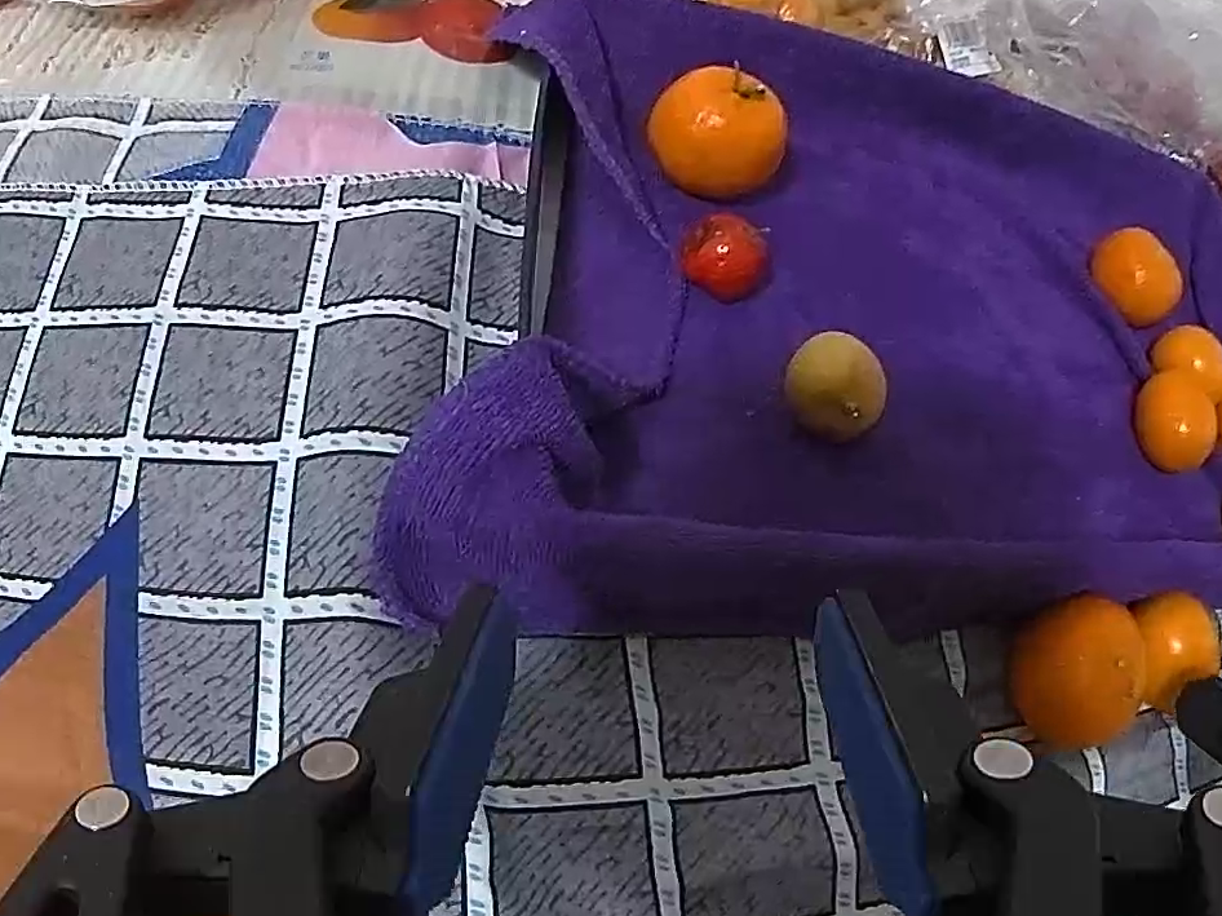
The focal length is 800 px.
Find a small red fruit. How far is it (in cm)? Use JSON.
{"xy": [725, 259], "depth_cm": 21.6}
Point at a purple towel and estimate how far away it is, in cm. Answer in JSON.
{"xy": [624, 468], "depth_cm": 19.1}
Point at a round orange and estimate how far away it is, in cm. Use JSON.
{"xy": [1076, 660], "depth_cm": 17.0}
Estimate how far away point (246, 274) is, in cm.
19.4
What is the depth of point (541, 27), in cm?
22.7
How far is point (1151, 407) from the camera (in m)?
0.240
